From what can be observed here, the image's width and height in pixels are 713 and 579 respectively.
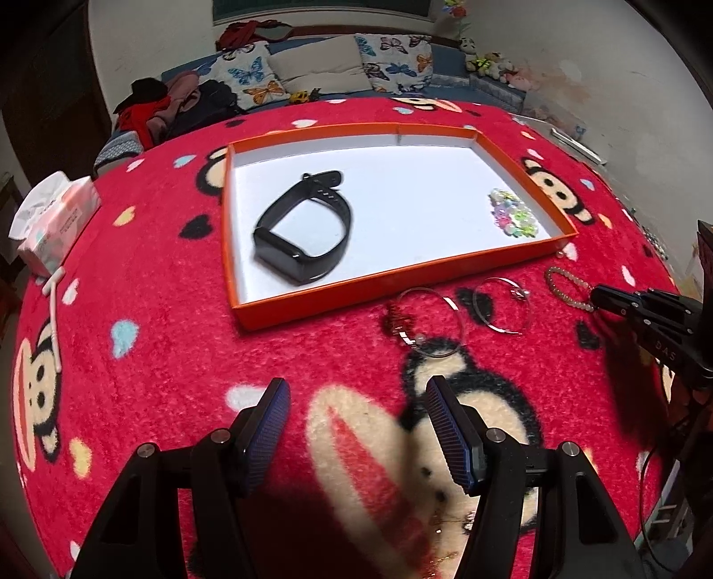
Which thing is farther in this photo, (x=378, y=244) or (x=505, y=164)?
(x=505, y=164)

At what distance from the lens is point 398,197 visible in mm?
226

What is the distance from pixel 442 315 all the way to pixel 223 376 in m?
0.141

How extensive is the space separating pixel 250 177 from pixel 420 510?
0.956 ft

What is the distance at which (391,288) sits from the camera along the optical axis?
0.166 meters

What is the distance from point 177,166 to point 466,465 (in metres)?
0.386

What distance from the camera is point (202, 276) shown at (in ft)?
0.576

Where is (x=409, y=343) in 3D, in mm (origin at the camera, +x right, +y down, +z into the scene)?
(31, 20, 160)

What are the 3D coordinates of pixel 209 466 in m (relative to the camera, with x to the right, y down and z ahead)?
(-0.042, 0.044, 0.060)

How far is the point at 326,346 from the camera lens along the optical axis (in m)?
0.157

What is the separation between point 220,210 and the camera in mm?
208

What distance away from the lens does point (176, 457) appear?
0.214ft

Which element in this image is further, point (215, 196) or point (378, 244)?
point (215, 196)

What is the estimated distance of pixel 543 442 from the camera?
132 millimetres

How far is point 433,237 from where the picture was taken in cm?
20.6

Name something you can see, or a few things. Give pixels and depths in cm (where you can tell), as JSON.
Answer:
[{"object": "pearl", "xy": [560, 253], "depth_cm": 21.6}, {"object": "white stick", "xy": [56, 321]}, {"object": "black wristband", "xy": [303, 232], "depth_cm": 19.5}, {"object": "red charm", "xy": [399, 320], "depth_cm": 16.1}, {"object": "pale bead bracelet", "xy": [568, 287]}, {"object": "tissue pack", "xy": [54, 223]}]

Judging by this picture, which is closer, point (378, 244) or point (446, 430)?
point (446, 430)

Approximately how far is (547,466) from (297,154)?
30.7 centimetres
